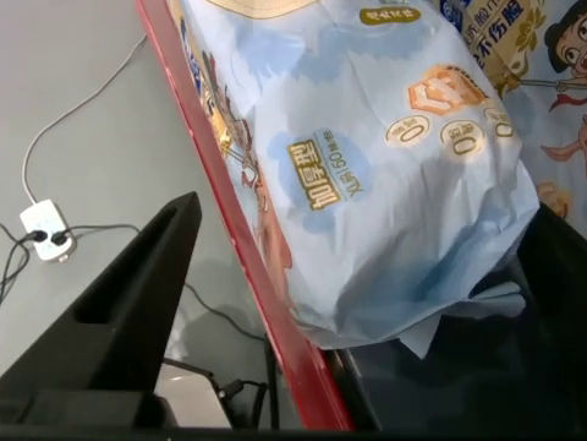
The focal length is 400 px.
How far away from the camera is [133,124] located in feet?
4.37

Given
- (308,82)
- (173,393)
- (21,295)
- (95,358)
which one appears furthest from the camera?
(21,295)

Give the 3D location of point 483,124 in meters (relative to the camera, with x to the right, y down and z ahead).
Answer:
(0.047, -0.024, 0.096)

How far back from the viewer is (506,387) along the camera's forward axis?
0.17m

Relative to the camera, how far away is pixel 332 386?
0.579ft

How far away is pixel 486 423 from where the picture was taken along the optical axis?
0.537 ft

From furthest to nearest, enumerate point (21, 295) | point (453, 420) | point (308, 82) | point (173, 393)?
point (21, 295), point (173, 393), point (453, 420), point (308, 82)

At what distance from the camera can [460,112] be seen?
0.316ft

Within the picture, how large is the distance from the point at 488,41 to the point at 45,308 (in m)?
1.31

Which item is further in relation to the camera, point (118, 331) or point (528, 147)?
point (528, 147)

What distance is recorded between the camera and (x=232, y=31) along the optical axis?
0.11 meters

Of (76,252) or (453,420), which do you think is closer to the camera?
(453,420)

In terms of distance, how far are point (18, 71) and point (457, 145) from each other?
1700mm

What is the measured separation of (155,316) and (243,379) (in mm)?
1028

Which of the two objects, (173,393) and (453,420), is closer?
(453,420)

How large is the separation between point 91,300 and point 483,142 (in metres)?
0.09

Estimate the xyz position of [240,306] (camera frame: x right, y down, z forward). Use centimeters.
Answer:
(-14.7, 24.0, 113.5)

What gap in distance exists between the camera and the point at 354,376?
173mm

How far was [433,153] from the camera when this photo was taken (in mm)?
91

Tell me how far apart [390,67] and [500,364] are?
0.14 metres

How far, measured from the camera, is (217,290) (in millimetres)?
1159

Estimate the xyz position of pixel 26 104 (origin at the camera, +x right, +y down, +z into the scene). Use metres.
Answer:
(-0.872, -0.379, 1.372)

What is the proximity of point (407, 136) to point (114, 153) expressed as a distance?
1.36m
